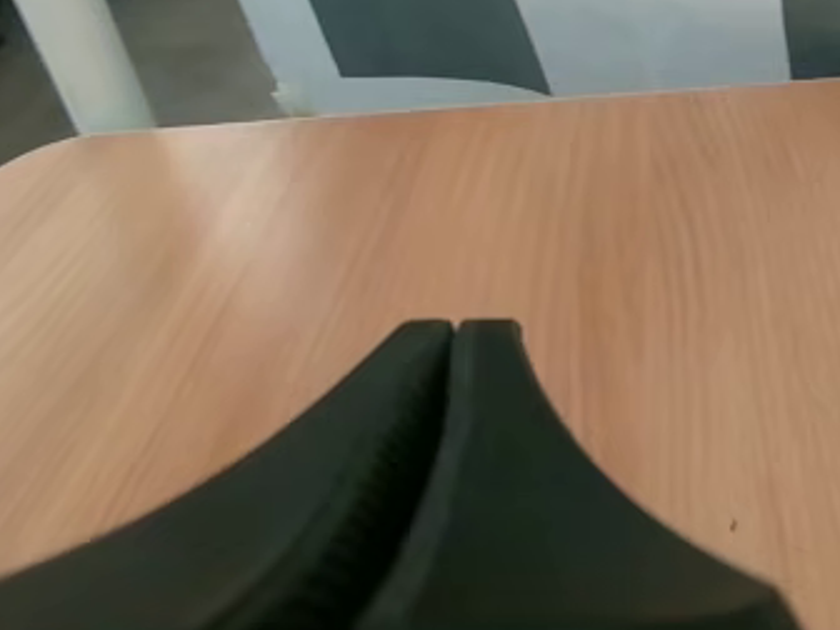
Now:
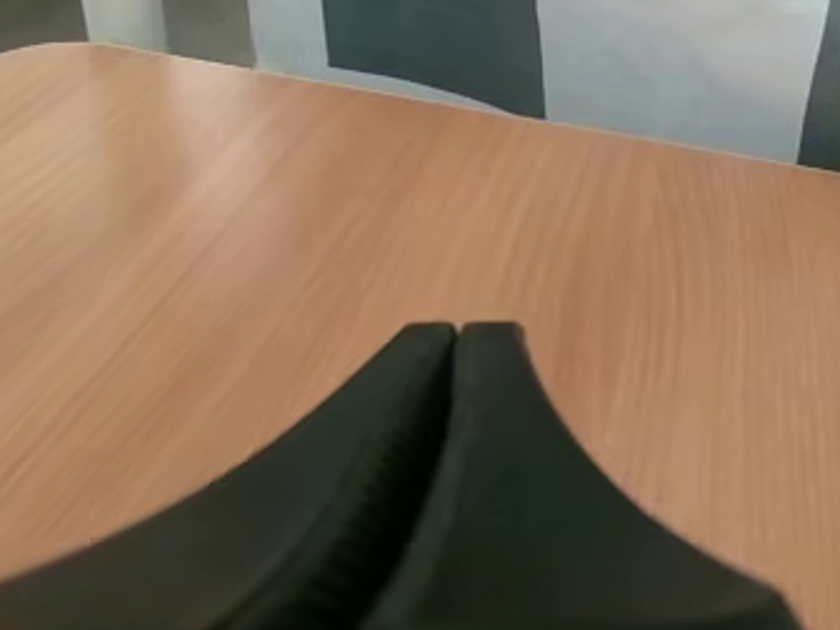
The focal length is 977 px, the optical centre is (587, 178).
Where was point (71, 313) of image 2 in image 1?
[109, 397]
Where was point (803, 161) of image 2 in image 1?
[795, 74]
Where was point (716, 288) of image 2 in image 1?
[727, 221]
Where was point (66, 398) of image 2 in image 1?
[119, 478]
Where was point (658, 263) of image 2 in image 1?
[666, 211]
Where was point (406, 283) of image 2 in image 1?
[423, 290]
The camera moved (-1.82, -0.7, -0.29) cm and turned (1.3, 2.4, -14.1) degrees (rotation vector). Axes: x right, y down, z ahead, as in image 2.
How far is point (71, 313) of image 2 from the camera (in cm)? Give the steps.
Same point in image 1: (109, 397)
Lens distortion: small
Without the rotation = (109, 397) rotated by (-1.3, -2.4, 14.1) degrees = (12, 294)
Parallax in x = 12 − 71 = -59 px
Pixels from centre = 12 − 587 = -575 px
Depth = (focal length × move right − pixels from centre × move ahead) / parallax = (977 × (-1.82) − (-575) × (-0.29)) / (-59) = (-1778.14 − 166.75) / (-59) = -1944.89 / (-59) = 33.0 cm
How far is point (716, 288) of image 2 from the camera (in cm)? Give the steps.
Same point in image 1: (727, 221)
Lens distortion: small
Without the rotation = (727, 221) rotated by (-1.3, -2.4, 14.1) degrees = (669, 270)
Parallax in x = 669 − 716 = -47 px
Pixels from centre = 669 − 587 = 82 px
Depth = (focal length × move right − pixels from centre × move ahead) / parallax = (977 × (-1.82) − 82 × (-0.29)) / (-47) = (-1778.14 − (-23.78)) / (-47) = -1754.36 / (-47) = 37.3 cm
